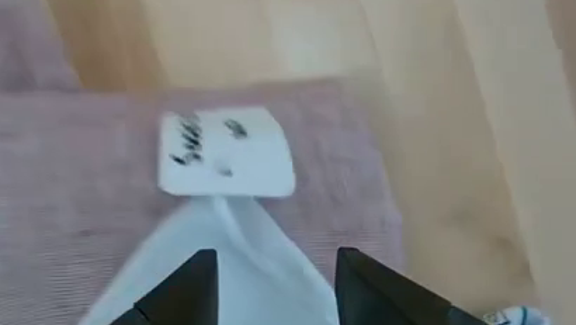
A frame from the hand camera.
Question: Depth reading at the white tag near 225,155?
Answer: 0.128 meters

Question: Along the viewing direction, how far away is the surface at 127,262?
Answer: 0.124 meters

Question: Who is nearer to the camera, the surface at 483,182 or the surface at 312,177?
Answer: the surface at 312,177

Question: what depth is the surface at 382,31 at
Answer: 0.218 meters

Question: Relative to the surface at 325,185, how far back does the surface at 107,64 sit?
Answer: 0.052 meters

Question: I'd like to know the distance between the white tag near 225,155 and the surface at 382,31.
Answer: 0.123 meters

